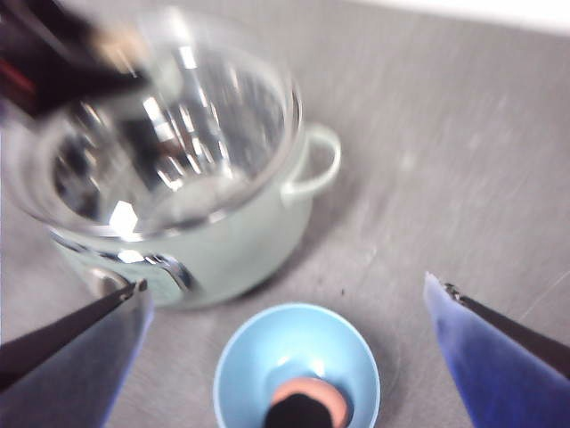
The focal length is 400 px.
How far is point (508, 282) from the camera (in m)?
0.384
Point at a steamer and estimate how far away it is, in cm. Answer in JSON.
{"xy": [241, 242], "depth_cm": 31.6}
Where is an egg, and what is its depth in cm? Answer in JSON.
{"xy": [313, 396], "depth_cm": 30.4}
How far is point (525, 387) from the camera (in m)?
0.086
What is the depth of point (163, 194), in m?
0.447
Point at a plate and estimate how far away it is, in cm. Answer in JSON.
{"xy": [241, 357], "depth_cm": 32.2}
